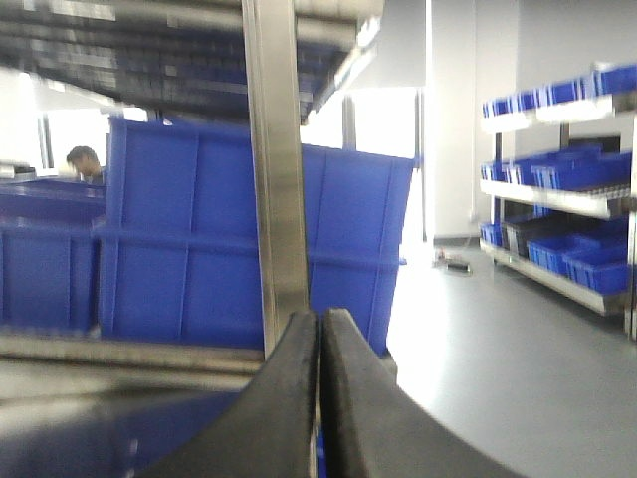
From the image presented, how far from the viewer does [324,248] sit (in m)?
0.744

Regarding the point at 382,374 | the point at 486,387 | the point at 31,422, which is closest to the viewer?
the point at 382,374

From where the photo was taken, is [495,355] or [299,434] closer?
[299,434]

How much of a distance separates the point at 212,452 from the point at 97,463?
0.531 m

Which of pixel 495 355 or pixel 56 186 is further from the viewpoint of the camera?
pixel 495 355

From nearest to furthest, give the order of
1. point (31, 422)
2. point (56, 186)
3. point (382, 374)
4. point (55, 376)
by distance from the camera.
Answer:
1. point (382, 374)
2. point (31, 422)
3. point (55, 376)
4. point (56, 186)

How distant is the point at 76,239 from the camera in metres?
0.747

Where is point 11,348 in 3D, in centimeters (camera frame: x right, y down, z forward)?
(-42.5, 17.2, 68.4)

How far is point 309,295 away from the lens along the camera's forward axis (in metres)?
0.658

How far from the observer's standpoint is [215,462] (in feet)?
0.202

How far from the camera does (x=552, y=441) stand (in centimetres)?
198.0

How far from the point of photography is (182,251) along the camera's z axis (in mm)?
726

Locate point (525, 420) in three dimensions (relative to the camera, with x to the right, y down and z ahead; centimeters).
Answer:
(89.0, 85.0, 213.4)

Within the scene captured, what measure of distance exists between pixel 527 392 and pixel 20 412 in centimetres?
227.7

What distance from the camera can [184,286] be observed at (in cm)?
73.6

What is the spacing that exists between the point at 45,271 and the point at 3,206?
0.364m

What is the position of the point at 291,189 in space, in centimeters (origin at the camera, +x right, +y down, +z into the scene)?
(-3.5, -4.4, 63.2)

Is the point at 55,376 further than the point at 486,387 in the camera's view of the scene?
No

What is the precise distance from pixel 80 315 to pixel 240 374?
0.280 metres

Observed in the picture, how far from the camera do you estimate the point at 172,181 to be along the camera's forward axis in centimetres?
71.4

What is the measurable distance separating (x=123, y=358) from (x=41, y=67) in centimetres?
111.5

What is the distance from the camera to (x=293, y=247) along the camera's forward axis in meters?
0.644

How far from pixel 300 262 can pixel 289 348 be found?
550 mm
